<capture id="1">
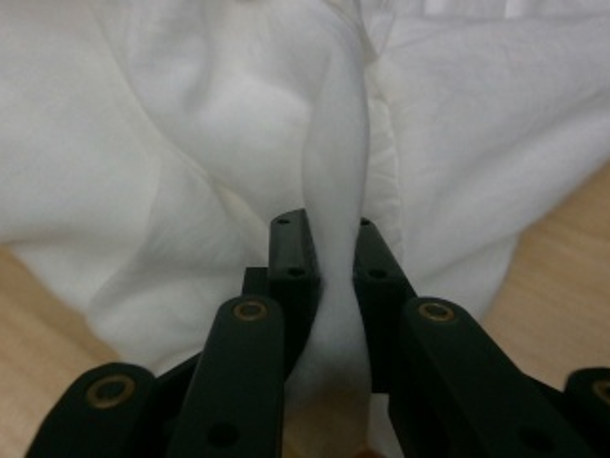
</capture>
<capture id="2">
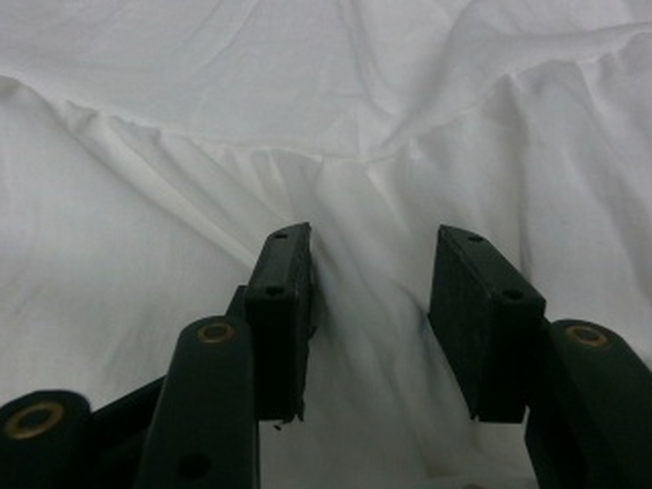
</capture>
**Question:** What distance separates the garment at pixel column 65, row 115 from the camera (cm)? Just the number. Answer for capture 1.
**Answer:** 15.4

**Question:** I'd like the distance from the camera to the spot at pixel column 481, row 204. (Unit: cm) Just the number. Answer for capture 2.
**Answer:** 12.6

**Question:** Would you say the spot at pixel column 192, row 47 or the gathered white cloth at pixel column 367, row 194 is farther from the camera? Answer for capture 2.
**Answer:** spot at pixel column 192, row 47

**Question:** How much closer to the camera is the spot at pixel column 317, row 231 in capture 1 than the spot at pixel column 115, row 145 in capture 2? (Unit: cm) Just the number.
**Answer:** 3.7

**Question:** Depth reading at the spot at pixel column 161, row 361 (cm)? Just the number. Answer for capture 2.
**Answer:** 10.8

